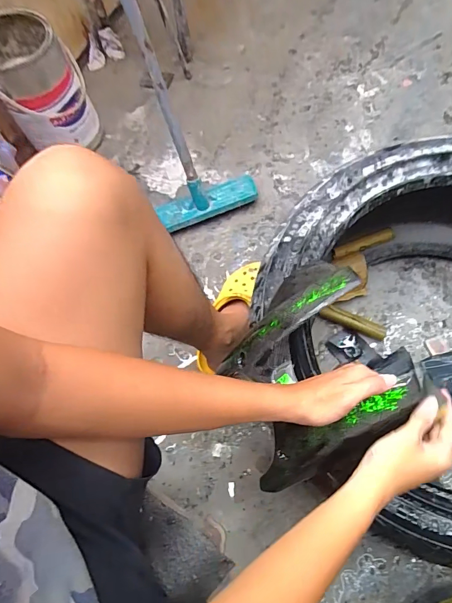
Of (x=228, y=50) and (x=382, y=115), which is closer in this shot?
(x=382, y=115)

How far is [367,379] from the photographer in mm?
368

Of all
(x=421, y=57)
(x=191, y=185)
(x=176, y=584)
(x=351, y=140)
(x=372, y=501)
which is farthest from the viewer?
(x=421, y=57)

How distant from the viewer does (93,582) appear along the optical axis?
0.329 m

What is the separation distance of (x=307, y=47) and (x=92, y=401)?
1.187 meters

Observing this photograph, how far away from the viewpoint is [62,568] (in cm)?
30.6

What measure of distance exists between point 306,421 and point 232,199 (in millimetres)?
648

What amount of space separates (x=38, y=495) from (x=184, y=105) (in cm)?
108.2

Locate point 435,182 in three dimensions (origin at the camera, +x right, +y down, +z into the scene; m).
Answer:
(0.353, -0.185, 0.656)

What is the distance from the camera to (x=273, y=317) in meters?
0.473

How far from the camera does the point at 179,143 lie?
87.1 cm

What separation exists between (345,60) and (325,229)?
786mm

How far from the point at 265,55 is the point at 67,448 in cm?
114.3

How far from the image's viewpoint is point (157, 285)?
0.469m

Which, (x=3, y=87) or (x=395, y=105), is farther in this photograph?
(x=395, y=105)

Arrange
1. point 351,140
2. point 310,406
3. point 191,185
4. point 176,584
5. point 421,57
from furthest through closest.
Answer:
point 421,57, point 351,140, point 191,185, point 176,584, point 310,406

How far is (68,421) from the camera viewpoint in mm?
313

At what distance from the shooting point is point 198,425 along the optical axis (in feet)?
1.186

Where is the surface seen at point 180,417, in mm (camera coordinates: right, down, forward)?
(-38, 109, 345)

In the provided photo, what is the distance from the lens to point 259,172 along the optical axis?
101.2cm

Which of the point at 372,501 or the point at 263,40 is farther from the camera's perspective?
the point at 263,40

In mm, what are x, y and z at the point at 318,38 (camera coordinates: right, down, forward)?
(274, -667, 1222)

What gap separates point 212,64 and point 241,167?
0.368m
